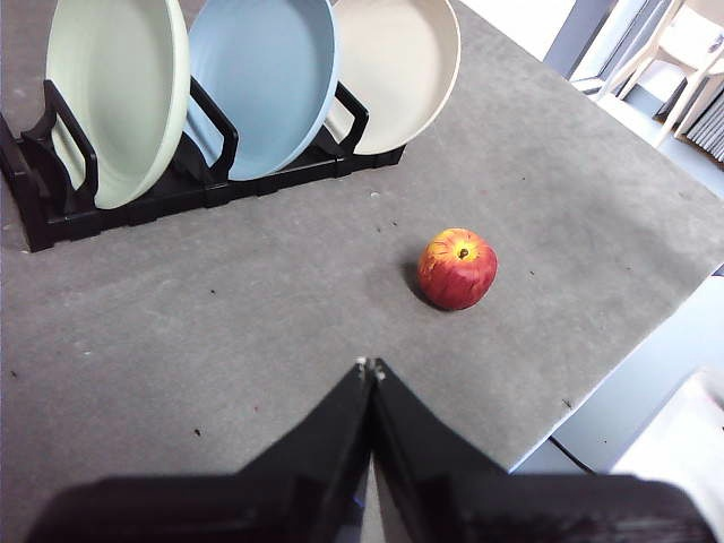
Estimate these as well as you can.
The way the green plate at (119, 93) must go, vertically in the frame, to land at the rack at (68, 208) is down.
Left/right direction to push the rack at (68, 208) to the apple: right.
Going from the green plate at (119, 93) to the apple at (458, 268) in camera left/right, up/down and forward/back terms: 28.7 centimetres to the right, 14.5 centimetres down and 3.0 centimetres forward.
